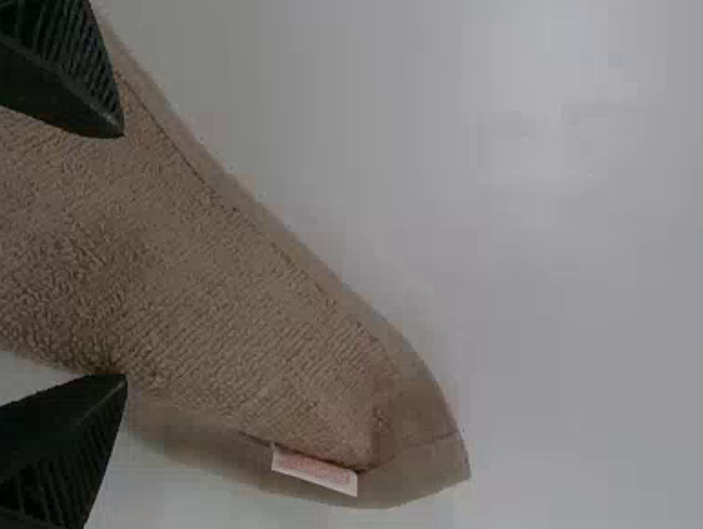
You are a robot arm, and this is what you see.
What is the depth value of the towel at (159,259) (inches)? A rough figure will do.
9
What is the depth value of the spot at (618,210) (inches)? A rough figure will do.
13
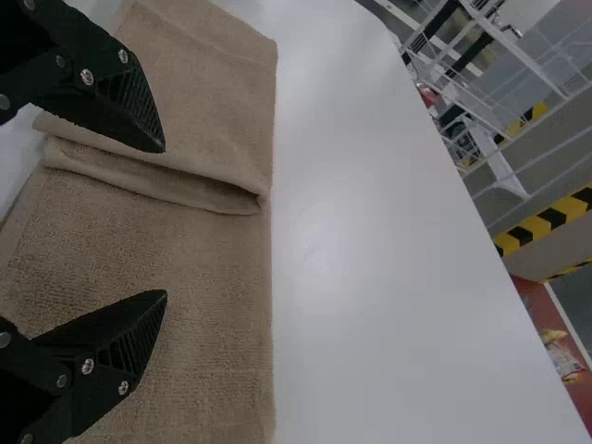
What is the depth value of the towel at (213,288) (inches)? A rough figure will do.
10
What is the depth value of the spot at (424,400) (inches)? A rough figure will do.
12
